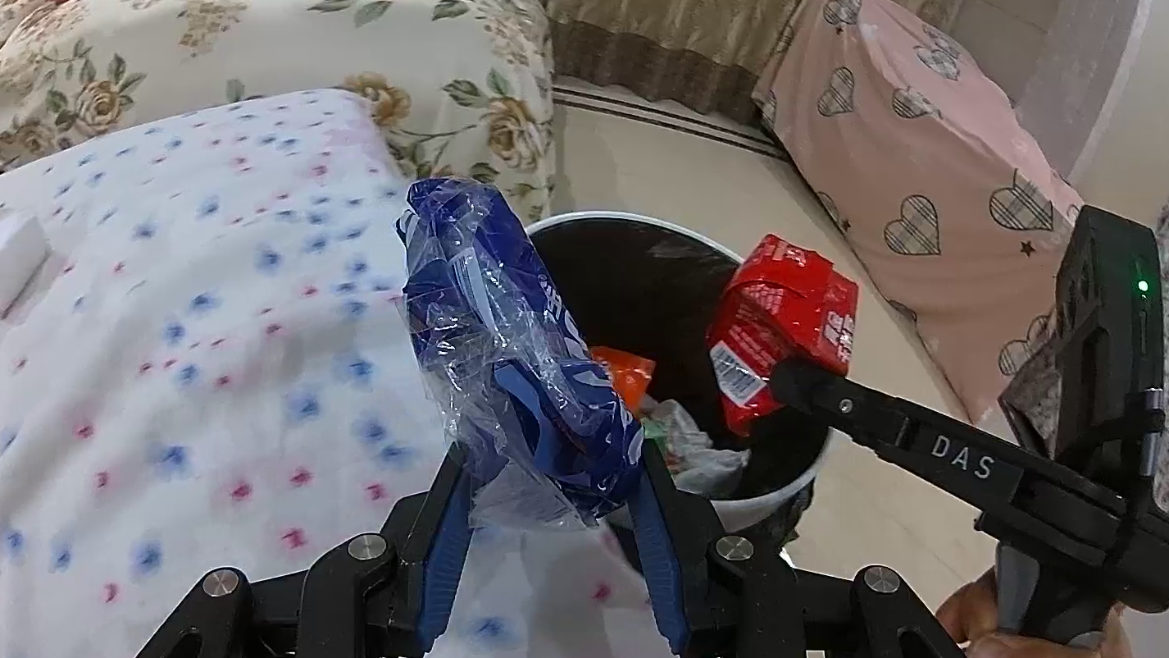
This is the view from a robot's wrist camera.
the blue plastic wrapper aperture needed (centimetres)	3.4
